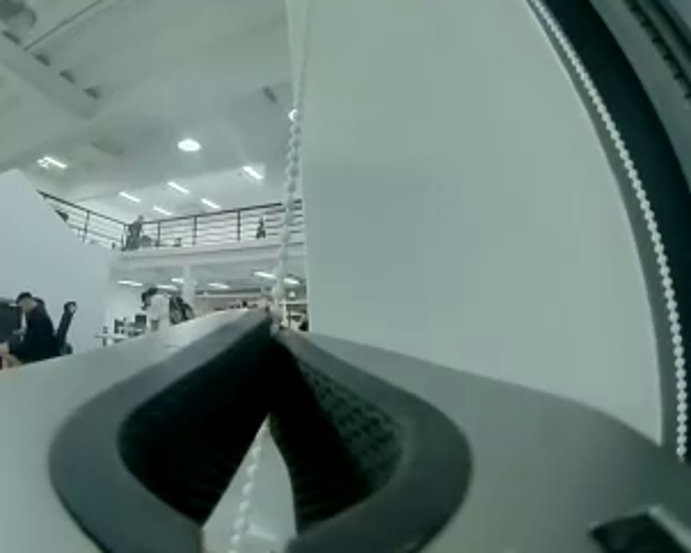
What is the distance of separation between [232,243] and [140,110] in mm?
2534

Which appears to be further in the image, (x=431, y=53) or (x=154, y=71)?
(x=154, y=71)

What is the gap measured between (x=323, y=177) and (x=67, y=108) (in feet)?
7.795

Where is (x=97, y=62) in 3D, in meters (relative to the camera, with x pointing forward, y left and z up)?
(1.384, 1.431, 1.156)

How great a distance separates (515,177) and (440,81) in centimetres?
9.7

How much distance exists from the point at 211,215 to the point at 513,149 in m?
4.155

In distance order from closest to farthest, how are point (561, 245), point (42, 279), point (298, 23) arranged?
1. point (561, 245)
2. point (298, 23)
3. point (42, 279)

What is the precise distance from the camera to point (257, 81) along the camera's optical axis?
1.500 m

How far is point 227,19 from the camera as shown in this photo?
1268 mm

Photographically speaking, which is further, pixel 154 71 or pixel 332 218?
pixel 154 71

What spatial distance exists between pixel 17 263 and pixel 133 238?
1.567 metres

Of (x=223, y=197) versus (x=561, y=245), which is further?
(x=223, y=197)

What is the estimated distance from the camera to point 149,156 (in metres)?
3.218

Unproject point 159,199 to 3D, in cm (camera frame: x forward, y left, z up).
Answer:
(379.4, 228.4, 84.0)

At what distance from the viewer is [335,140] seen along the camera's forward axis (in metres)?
0.269

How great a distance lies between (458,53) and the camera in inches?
9.68

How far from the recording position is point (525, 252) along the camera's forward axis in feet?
0.763

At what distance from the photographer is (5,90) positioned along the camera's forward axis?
1.404m

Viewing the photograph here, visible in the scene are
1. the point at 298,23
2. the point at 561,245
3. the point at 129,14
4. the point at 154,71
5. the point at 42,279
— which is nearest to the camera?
the point at 561,245

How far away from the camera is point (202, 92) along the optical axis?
1.555m

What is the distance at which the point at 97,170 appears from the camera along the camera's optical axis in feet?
11.039

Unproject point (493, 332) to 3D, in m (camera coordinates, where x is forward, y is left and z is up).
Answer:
(0.236, -0.096, -0.039)

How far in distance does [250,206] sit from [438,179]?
13.282 feet
